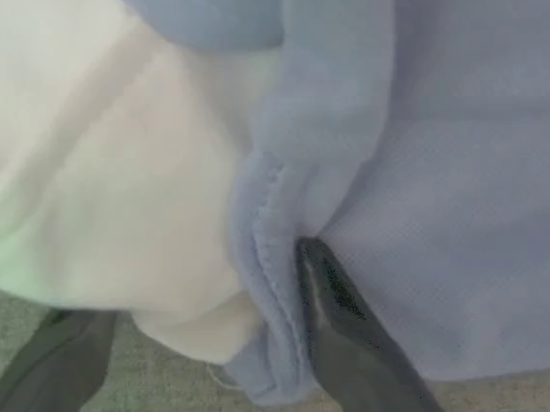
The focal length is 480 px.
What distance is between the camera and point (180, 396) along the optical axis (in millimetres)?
96

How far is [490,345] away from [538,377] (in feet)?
0.051

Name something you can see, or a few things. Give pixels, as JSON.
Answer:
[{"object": "collar", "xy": [48, 167]}]

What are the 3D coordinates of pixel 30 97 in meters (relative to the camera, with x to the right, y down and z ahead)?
(-0.041, -0.018, 0.075)

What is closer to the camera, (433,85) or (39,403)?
(39,403)

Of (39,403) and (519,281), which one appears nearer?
(39,403)

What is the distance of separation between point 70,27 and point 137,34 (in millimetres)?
11

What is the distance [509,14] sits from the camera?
0.324 feet

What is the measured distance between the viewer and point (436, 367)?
0.355 ft

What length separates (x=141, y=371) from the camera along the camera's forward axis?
3.66 inches

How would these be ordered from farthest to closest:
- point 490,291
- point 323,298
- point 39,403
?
point 490,291 > point 323,298 > point 39,403

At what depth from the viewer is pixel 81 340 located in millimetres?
75

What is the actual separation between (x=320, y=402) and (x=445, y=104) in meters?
0.066

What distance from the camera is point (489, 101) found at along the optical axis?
3.92 inches

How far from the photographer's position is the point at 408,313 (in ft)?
0.343

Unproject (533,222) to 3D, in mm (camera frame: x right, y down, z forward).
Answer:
(55, 3, 108)

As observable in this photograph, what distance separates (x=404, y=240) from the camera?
0.101m
